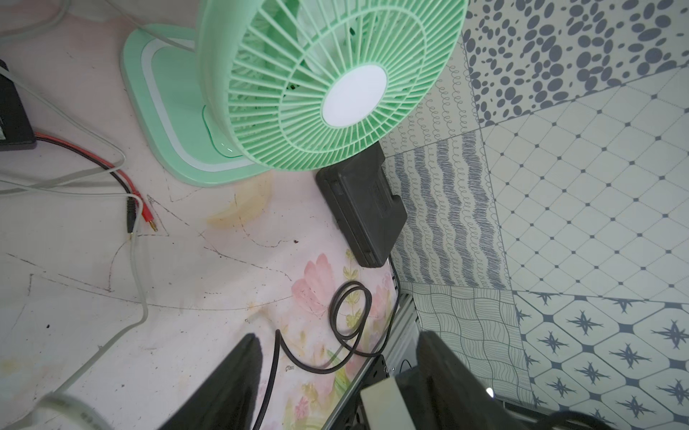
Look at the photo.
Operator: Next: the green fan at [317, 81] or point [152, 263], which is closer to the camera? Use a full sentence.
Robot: Measured from the camera, the closer of the green fan at [317, 81] and point [152, 263] is the green fan at [317, 81].
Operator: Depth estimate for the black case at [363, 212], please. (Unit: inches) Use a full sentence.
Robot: From where the picture was taken, the black case at [363, 212] is about 19.3 in away.
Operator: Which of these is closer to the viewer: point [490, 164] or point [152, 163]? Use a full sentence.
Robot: Of point [152, 163] and point [490, 164], the one nearer the lens is point [152, 163].
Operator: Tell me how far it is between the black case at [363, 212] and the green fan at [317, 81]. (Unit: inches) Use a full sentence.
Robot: distance from the black case at [363, 212] to the green fan at [317, 81] is roughly 13.3 in
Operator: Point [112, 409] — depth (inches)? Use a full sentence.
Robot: From the lens, point [112, 409] is about 9.4 in away.
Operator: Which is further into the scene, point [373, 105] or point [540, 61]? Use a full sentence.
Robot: For point [373, 105] versus point [540, 61], the deeper object is point [540, 61].
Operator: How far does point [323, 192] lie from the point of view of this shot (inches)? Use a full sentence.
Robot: The photo places point [323, 192] at a depth of 19.2 in.
